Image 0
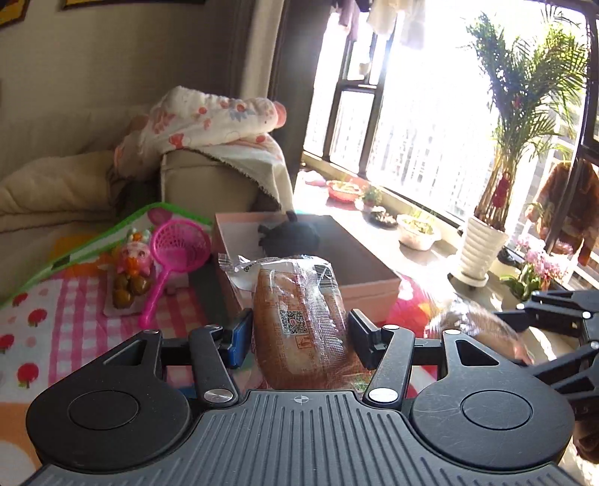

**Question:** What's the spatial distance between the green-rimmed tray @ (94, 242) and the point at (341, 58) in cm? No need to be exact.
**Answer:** 338 cm

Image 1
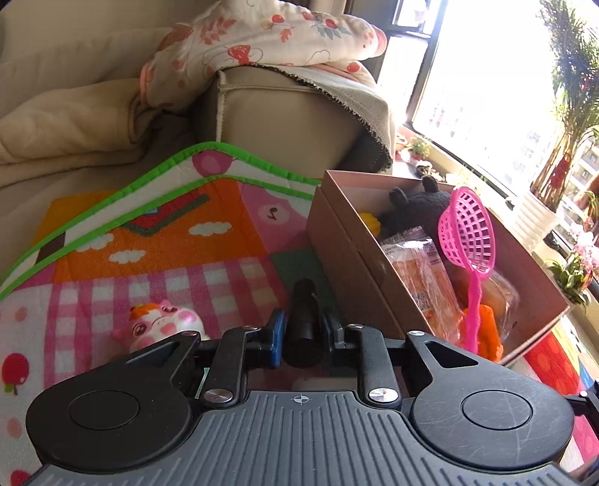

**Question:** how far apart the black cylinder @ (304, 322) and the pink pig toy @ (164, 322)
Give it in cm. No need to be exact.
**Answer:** 7 cm

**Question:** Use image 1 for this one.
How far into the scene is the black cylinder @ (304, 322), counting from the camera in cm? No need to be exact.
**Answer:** 13 cm

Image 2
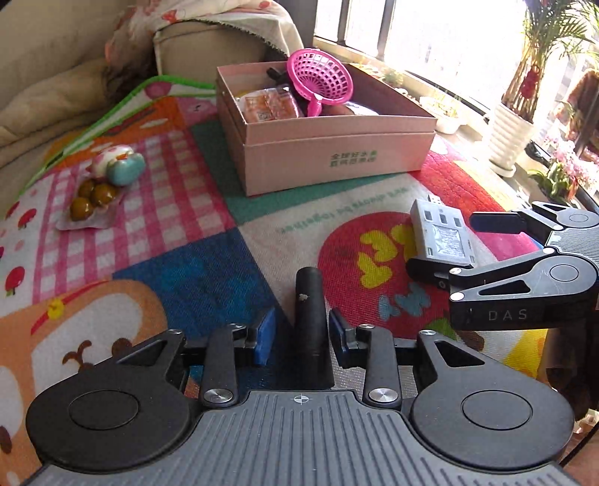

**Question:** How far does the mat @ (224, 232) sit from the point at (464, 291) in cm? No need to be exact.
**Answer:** 17 cm

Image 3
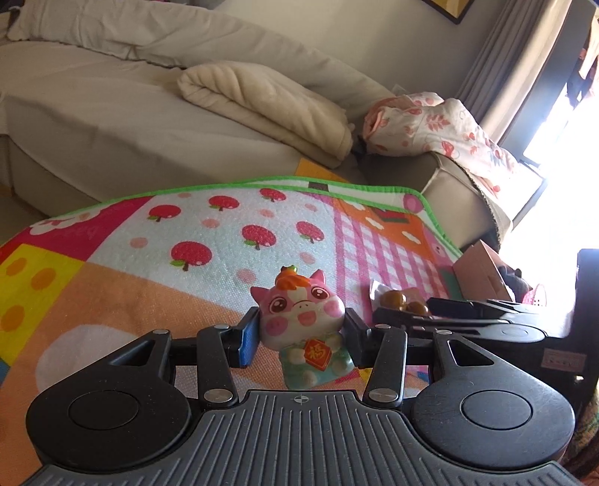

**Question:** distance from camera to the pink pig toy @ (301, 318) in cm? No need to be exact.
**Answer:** 12 cm

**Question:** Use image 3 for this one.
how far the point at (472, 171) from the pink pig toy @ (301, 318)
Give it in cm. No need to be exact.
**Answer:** 57 cm

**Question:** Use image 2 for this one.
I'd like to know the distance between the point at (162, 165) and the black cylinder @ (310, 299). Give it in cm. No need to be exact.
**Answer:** 22 cm

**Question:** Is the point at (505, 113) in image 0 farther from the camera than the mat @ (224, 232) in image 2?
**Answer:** yes

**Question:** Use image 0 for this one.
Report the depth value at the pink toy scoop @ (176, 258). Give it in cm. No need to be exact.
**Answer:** 35 cm

